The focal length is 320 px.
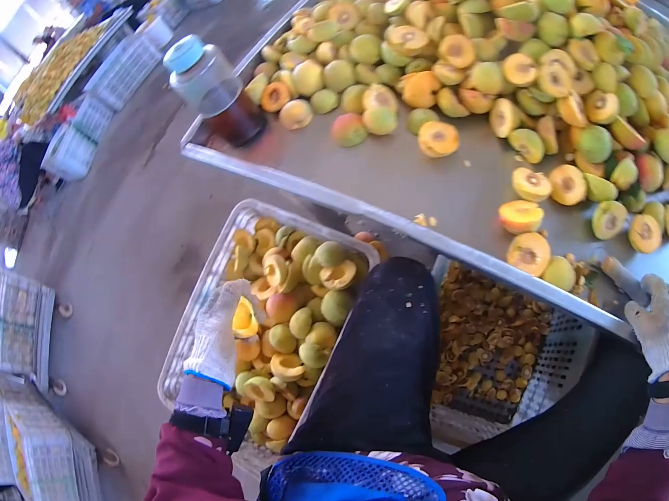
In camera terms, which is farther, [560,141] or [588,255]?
[560,141]

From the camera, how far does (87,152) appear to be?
152.5 centimetres

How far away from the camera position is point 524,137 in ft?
1.260

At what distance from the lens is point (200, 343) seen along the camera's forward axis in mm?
364

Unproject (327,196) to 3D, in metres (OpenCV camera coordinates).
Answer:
(-0.010, -0.077, 0.445)

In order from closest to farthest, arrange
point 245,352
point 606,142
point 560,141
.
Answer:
point 606,142 < point 560,141 < point 245,352

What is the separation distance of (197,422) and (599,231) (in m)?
0.610

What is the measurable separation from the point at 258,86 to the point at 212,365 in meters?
0.533

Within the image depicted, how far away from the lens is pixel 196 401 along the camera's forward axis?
33.3cm

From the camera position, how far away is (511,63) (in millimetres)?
367

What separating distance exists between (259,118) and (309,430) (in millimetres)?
566

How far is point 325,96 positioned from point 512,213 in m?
0.398

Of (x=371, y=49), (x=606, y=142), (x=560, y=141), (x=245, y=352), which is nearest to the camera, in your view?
(x=606, y=142)

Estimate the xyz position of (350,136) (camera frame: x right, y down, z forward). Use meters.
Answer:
(0.026, -0.193, 0.507)

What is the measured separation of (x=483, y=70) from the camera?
1.327 feet

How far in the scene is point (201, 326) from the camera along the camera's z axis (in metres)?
0.376

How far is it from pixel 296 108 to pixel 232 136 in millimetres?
136

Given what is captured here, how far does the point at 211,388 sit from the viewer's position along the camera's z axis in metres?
0.354

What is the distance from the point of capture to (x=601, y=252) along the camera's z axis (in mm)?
353

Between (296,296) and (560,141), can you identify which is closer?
(560,141)

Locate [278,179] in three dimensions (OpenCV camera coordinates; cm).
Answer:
(-8.6, -10.9, 47.1)

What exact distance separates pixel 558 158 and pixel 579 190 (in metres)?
0.087

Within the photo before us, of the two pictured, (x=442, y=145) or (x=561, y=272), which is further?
(x=442, y=145)
